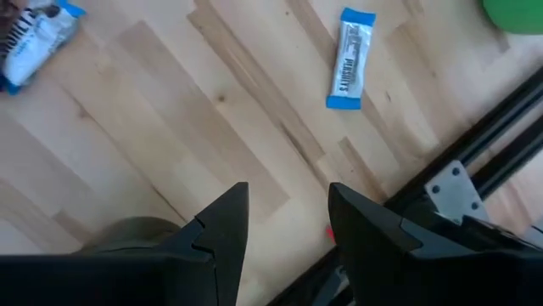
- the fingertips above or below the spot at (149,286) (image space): above
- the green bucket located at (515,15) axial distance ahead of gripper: 8.0 in
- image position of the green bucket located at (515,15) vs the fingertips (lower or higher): higher
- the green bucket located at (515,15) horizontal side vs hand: right
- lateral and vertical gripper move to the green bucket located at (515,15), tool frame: 9.0 in right and 3.3 in up
